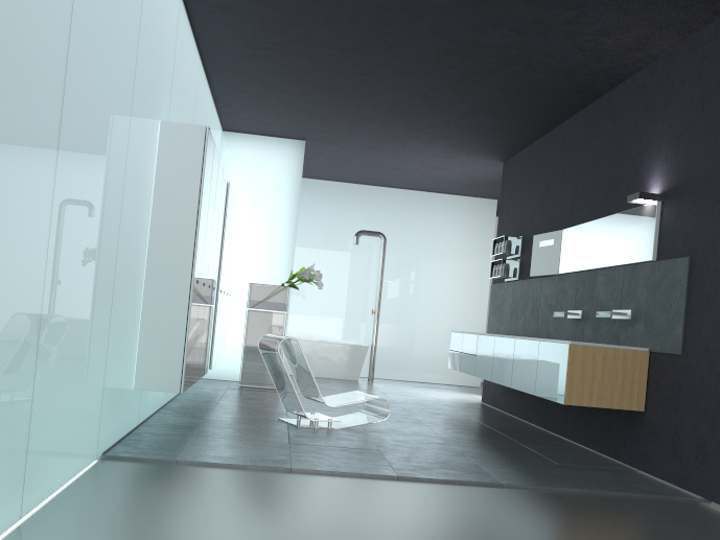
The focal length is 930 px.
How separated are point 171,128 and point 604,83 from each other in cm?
455

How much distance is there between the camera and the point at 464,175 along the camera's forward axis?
53.1ft

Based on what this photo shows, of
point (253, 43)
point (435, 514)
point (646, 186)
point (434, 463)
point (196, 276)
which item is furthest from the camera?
point (253, 43)

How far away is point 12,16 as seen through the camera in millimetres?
3639

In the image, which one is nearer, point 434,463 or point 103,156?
point 103,156

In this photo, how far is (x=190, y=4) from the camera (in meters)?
8.53

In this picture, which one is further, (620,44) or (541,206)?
(541,206)

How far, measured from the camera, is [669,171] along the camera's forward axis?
8.07m

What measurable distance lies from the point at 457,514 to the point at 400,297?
12.8 m

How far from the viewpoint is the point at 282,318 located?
1340cm

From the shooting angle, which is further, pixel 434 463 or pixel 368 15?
pixel 368 15

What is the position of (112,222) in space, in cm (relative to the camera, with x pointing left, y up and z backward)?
(159, 30, -606)

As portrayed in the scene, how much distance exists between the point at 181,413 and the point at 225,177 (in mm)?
2596

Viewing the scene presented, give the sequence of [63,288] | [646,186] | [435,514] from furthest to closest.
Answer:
[646,186], [435,514], [63,288]

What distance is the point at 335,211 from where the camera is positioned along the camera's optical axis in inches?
716

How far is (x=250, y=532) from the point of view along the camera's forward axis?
4606 millimetres

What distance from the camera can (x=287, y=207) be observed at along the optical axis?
14278 mm

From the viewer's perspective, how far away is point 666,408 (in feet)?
24.9

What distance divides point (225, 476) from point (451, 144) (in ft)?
27.7

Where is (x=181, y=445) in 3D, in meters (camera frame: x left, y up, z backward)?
(1.38, -1.36, -7.17)

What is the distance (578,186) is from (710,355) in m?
4.05

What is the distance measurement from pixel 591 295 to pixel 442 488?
4022 mm

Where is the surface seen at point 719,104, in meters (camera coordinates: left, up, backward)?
(-2.83, 1.30, -7.23)
